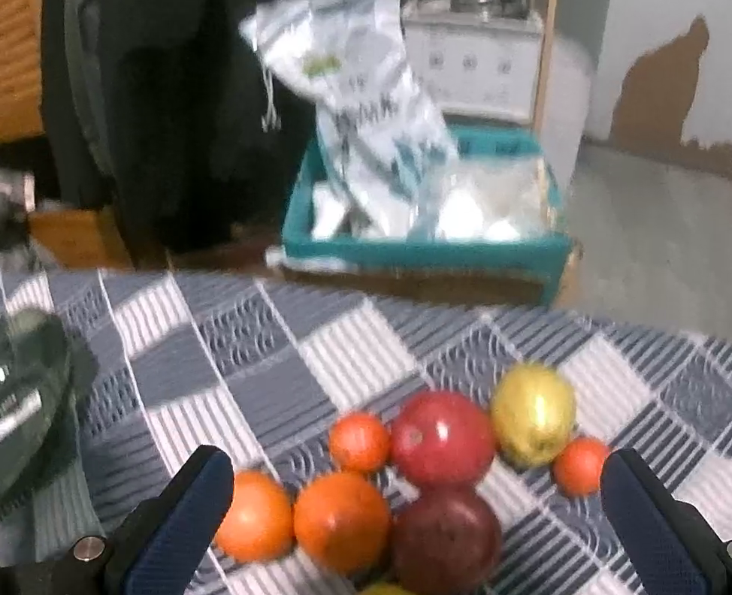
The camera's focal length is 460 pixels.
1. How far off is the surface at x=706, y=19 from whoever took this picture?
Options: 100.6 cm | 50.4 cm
100.6 cm
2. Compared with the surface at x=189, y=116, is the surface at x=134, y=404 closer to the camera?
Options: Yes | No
Yes
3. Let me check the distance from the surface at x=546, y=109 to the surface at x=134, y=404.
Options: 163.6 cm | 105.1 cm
105.1 cm
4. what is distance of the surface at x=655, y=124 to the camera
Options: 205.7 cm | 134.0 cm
134.0 cm
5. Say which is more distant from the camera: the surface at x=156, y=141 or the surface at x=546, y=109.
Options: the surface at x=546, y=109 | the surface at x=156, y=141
the surface at x=546, y=109
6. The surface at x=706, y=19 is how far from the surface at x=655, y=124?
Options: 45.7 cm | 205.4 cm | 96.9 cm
45.7 cm
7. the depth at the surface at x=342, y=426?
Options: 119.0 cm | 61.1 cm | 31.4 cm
31.4 cm
